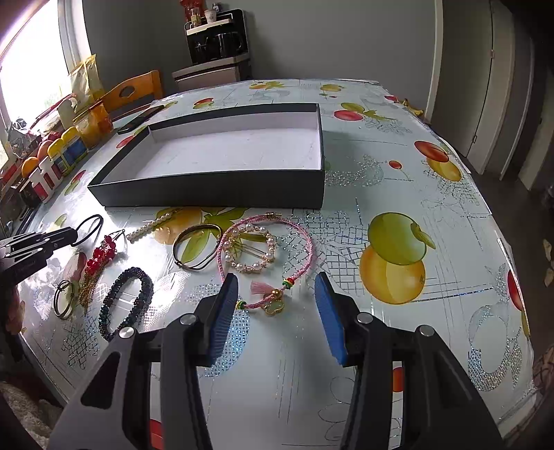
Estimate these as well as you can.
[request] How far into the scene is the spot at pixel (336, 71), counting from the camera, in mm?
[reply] Somewhere near 1085 mm.
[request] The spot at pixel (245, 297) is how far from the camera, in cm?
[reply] The depth is 14.0 cm.
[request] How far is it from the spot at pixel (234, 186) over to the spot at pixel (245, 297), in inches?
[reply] About 3.6 in.
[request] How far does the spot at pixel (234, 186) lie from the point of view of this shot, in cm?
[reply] Roughly 17.5 cm.
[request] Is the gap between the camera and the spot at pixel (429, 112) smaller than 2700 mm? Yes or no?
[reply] yes
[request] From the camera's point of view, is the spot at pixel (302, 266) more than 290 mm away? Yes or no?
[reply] no
